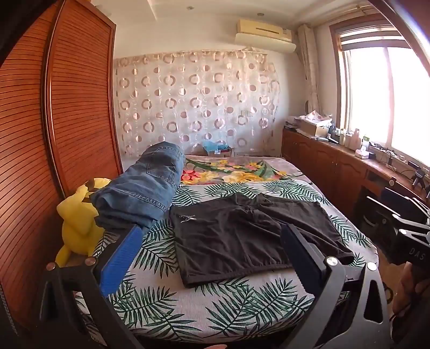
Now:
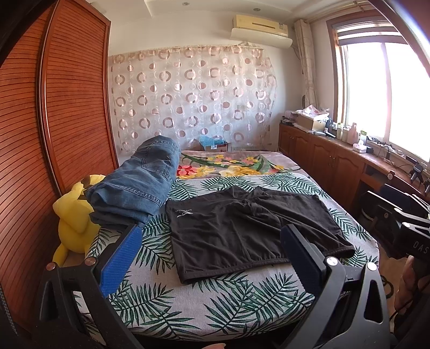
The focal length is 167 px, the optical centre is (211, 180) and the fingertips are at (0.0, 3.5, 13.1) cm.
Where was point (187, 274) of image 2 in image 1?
[190, 278]
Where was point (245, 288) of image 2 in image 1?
[246, 293]
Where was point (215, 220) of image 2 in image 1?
[218, 226]
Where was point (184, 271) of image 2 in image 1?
[187, 276]
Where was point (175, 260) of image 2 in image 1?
[178, 264]
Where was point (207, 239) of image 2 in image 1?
[210, 244]
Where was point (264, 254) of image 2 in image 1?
[265, 260]
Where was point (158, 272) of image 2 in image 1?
[162, 275]
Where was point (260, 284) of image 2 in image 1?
[260, 288]
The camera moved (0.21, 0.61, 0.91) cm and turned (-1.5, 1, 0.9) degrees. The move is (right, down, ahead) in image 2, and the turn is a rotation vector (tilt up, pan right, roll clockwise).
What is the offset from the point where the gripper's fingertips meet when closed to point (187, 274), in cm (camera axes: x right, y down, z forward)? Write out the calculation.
Match in image 1: (190, 278)
Lens distortion: too large to triangulate
Depth: about 23.5 cm
Right of the camera: about -3.8 cm
Down from the camera: about 15.1 cm
From the fingertips = (right, down, depth) - fingertips = (-3.8, 15.1, 23.5) - (0.0, 3.5, 13.1) = (-3.8, 11.6, 10.4) cm
Between the fingers? no
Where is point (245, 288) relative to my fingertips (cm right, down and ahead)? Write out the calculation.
Match in image 1: (246, 293)
Lens distortion: too large to triangulate
Depth: about 22.3 cm
Right of the camera: about 5.5 cm
Down from the camera: about 17.5 cm
From the fingertips = (right, down, depth) - fingertips = (5.5, 17.5, 22.3) - (0.0, 3.5, 13.1) = (5.5, 14.0, 9.2) cm
Between the fingers? no
